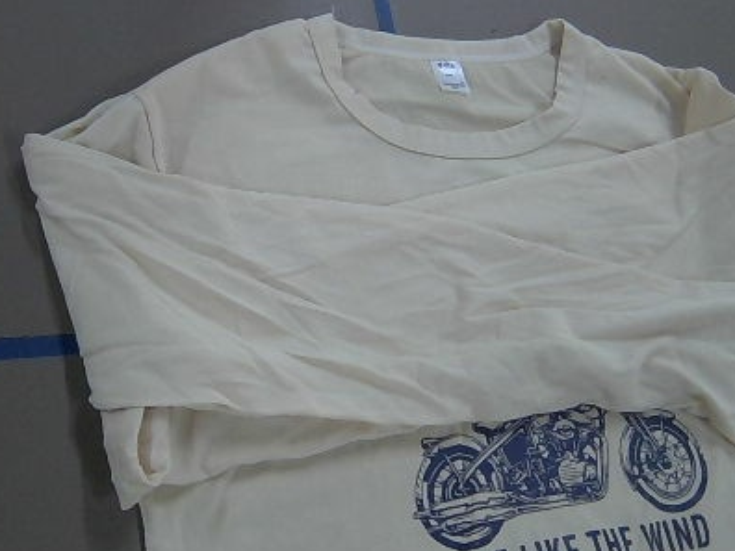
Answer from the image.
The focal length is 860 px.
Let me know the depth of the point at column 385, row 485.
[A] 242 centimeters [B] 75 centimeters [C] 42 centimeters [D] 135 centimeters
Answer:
[C] 42 centimeters
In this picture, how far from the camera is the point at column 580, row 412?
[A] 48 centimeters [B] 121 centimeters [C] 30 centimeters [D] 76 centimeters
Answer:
[A] 48 centimeters
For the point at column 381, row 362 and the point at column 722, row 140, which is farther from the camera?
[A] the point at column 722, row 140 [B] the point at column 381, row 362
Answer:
[A] the point at column 722, row 140
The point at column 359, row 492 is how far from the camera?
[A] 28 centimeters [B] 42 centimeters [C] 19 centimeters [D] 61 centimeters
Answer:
[B] 42 centimeters
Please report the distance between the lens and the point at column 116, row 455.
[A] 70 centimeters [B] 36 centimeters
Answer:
[B] 36 centimeters
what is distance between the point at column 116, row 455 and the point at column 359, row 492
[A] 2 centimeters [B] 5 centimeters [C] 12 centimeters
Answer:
[C] 12 centimeters
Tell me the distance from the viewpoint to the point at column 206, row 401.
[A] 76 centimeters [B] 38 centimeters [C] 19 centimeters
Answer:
[B] 38 centimeters
